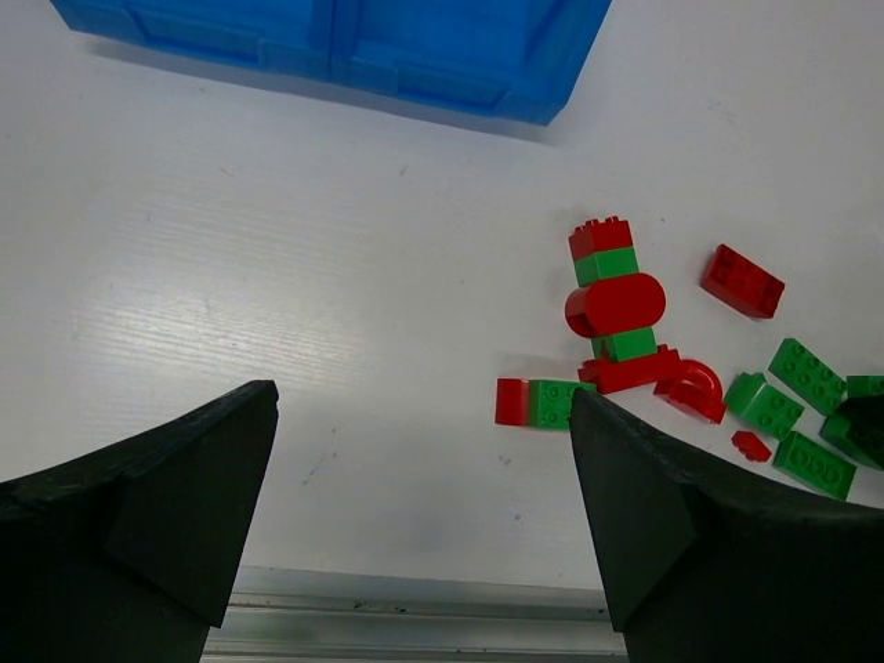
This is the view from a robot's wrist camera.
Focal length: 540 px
With the gripper as reference, the blue bin at column 504, row 58 sits to the right.
Compared with the jaws, the green brick at column 796, row 365 is off to the right.
The fingertips would draw level with the blue bin at column 504, row 58 after a forward move of 33.2 cm.
Measured from the camera, the green brick at column 796, row 365 is 42.3 cm away.
